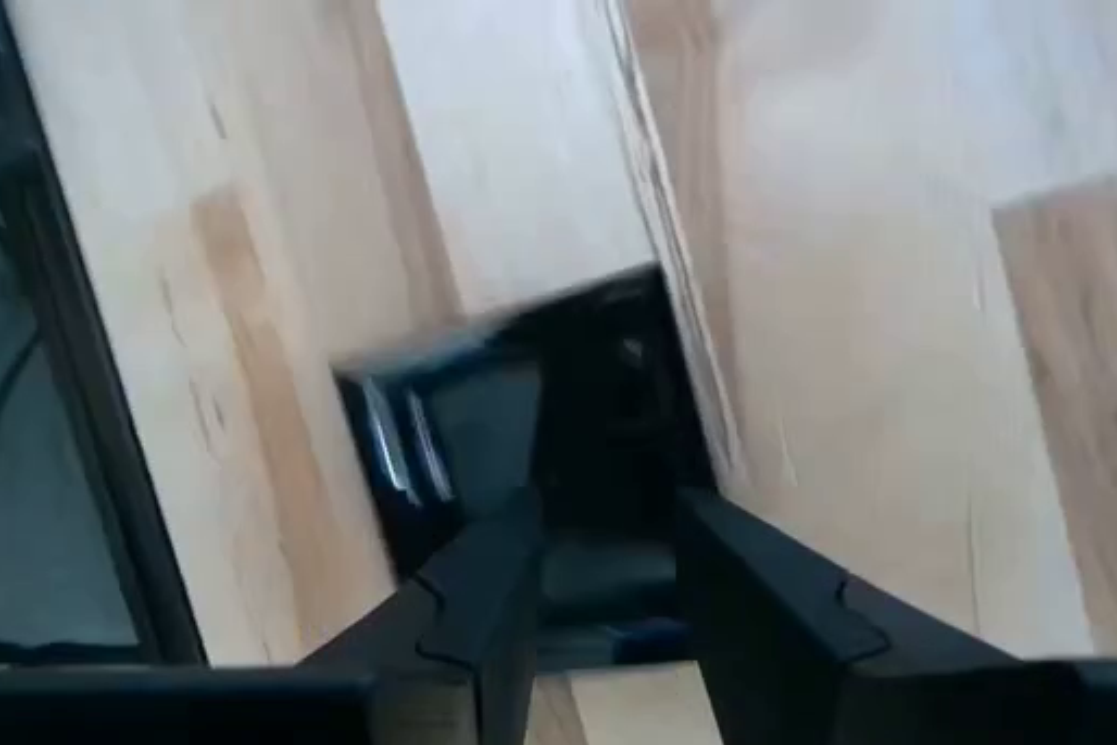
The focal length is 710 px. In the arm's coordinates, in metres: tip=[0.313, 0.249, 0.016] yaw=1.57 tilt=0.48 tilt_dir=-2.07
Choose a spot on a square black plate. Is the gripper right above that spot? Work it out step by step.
Square black plate: at (559, 424)
Going straight down, the gripper lands at: (654, 482)
Gap right in the image ≈ -0.018 m
Gap up in the image ≈ 0.009 m
Image right, in the arm's axes = (cos(yaw), sin(yaw)) = (cos(1.57), sin(1.57)) = (0.001, 1.000)
Image up, in the arm's axes = (-sin(yaw), cos(yaw)) = (-1.000, 0.001)
Move = gap right * image right + gap up * image up = -0.018 * (0.001, 1.000) + 0.009 * (-1.000, 0.001) = (-0.009, -0.018) m
New position = tip + move = (0.313, 0.249) + (-0.009, -0.018) = (0.304, 0.231) m
Distance to move = sqrt((-0.009)^2 + (-0.018)^2) = 0.02012 m
Lined up (within 0.02 m)? 0.02012 >= 0.02, so no
